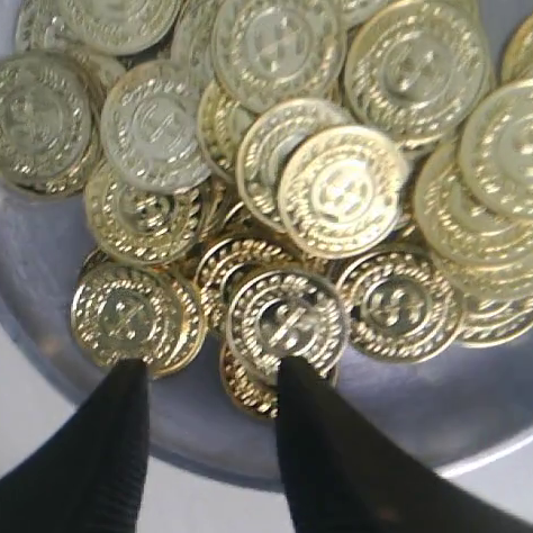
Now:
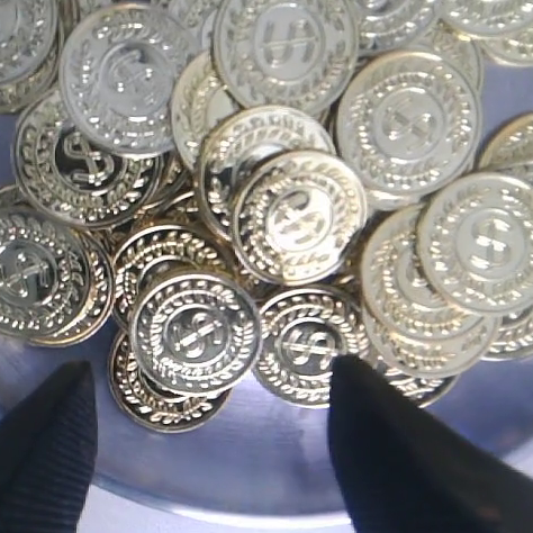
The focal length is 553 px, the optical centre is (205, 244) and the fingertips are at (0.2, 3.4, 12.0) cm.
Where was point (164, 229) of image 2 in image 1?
[228, 243]
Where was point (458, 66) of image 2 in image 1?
out of view
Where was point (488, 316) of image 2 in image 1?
out of view
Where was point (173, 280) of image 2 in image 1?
[249, 284]
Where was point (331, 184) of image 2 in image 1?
[360, 151]
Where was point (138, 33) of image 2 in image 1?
[153, 88]
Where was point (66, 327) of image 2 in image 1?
[174, 353]
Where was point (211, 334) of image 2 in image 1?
[299, 322]
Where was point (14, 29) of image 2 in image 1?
[59, 125]
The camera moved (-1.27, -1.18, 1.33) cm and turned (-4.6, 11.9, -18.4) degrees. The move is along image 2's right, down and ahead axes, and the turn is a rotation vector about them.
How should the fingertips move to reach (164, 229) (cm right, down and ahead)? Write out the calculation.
In image 1: (228, 243)
Lens distortion: small
Corrected for the turn = (228, 243) rotated by (4.6, -11.9, 18.4) degrees = (120, 188)
Disparity in x = 120 − 164 = -44 px
Pixels from centre = 120 − 205 = -85 px
Depth = (focal length × move right − pixels from centre × move ahead) / disparity = (553 × (-1.27) − (-85) × 1.33) / (-44) = (-702.31 − (-113.05)) / (-44) = -589.26 / (-44) = 13.4 cm
Right of the camera = (x − centre x) × depth / focal length = (164 − 205) × 13.4 / 553 = -1.0 cm
Down from the camera = (y − centre y) × depth / focal length = (229 − 244) × 13.4 / 553 = -0.4 cm
From the fingertips = (right, down, depth) − fingertips = (-1.0, -0.4, 13.4) − (0.2, 3.4, 12.0) = (-1.2, -3.8, 1.4) cm
If I closed now, would that point be between the fingertips? no
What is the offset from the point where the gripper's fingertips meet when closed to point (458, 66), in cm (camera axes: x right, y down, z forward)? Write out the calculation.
In image 1: out of view, so can't triangulate
Estimated depth ≈ 13.1 cm
Right of the camera = (x − centre x) × depth / focal length = (458 − 205) × 13.1 / 553 = 6.0 cm
Down from the camera = (y − centre y) × depth / focal length = (66 − 244) × 13.1 / 553 = -4.2 cm
From the fingertips = (right, down, depth) − fingertips = (6.0, -4.2, 13.1) − (0.2, 3.4, 12.0) = (5.8, -7.6, 1.1) cm
If I closed now, would that point be between the fingertips? no
